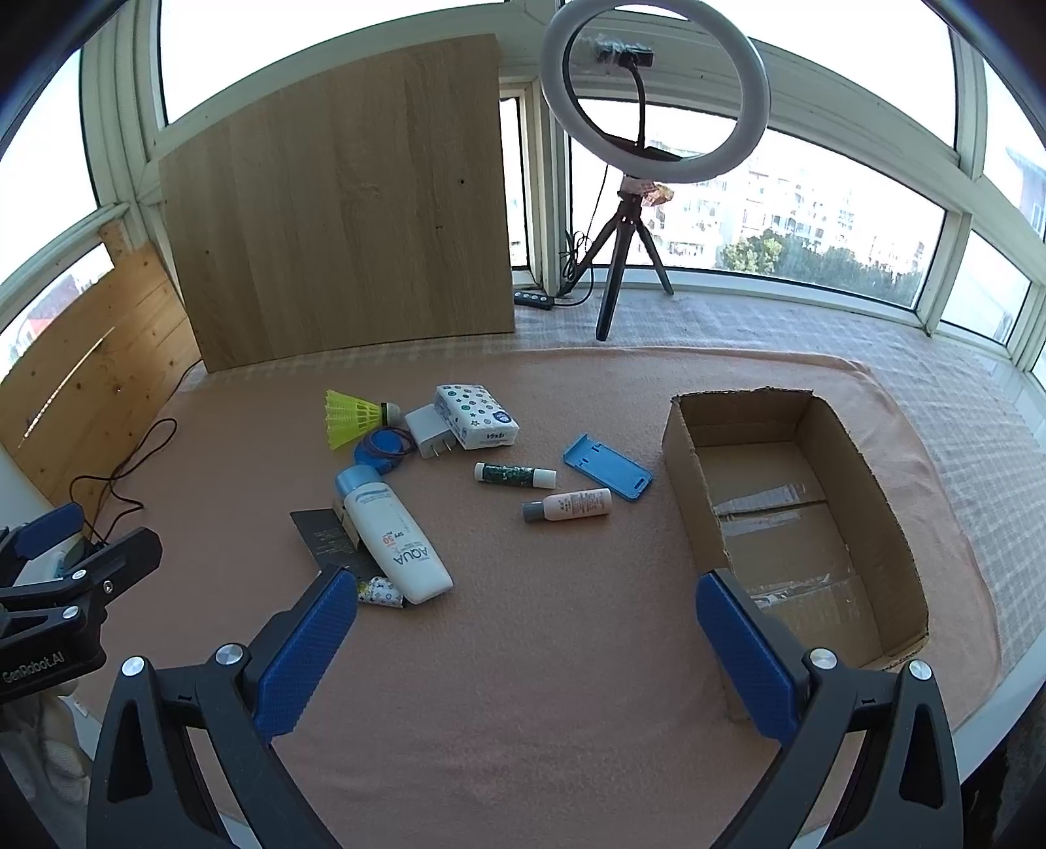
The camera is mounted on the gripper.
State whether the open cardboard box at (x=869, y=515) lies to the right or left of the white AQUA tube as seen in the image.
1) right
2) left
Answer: 1
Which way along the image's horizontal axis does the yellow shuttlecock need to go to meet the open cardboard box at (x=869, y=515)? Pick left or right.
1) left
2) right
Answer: 2
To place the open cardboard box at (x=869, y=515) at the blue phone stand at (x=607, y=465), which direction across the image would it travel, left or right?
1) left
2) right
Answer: 1
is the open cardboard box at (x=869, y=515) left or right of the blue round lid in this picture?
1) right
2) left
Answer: 1
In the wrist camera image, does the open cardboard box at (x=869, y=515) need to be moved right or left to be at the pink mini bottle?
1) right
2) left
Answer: 2
